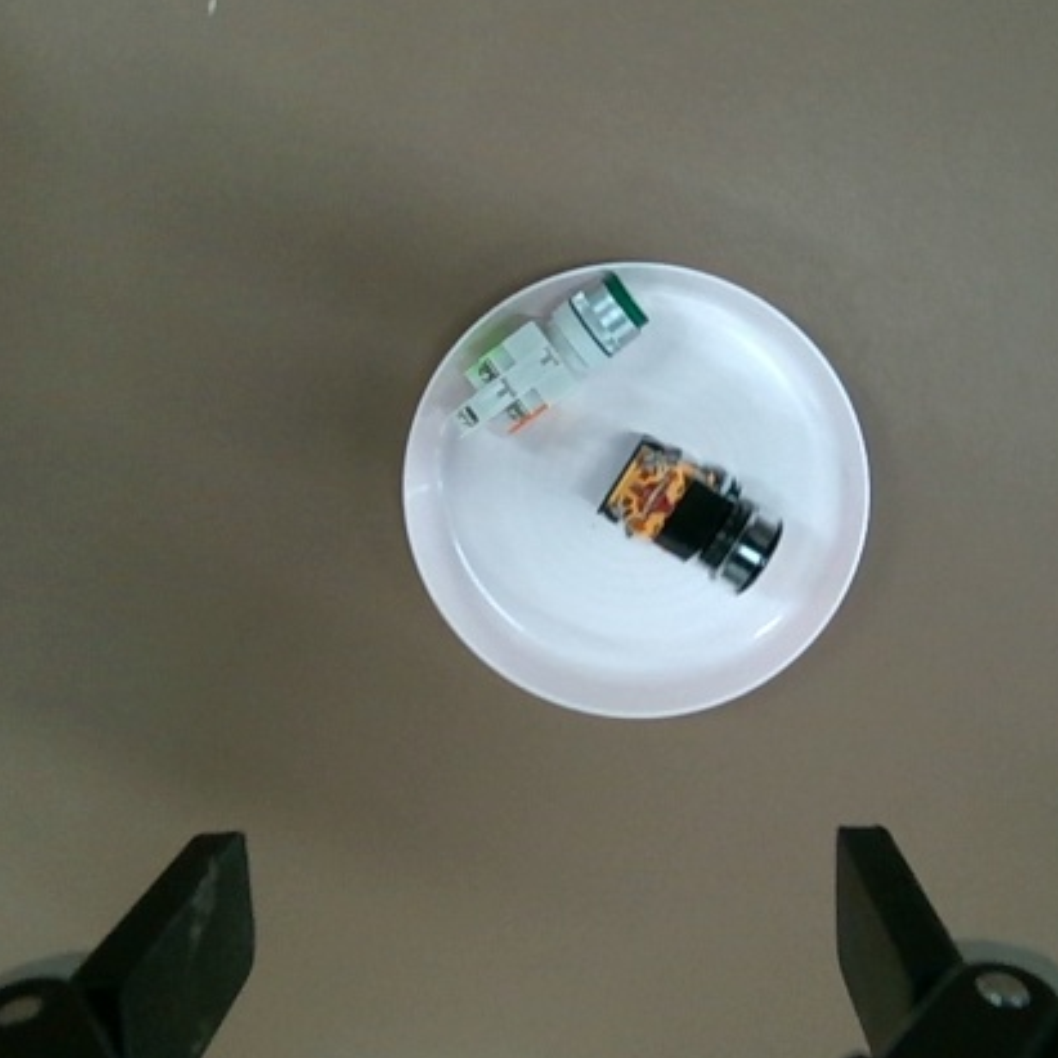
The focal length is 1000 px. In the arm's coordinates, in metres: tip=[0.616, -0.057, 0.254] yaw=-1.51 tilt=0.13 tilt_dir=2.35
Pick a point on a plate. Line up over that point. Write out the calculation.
Plate: pixel (583, 611)
Going straight down, the gripper lands at: (630, 523)
Error right in the picture ≈ -0.022 m
Error up in the picture ≈ -0.044 m
Picture right, in the arm's axes = (cos(yaw), sin(yaw)) = (cos(-1.51), sin(-1.51)) = (0.061, -0.998)
Picture up, in the arm's axes = (-sin(yaw), cos(yaw)) = (0.998, 0.061)
Move = error right × picture right + error up × picture up = -0.022 × (0.061, -0.998) + (-0.044) × (0.998, 0.061) = (-0.045, 0.019) m
Target = tip + move = (0.616, -0.057) + (-0.045, 0.019) = (0.571, -0.038) m
Length of the move = √((-0.045)² + 0.019²) = 0.049 m
Lined up before moving (within 0.02 m)? 0.049 ≥ 0.02, so no
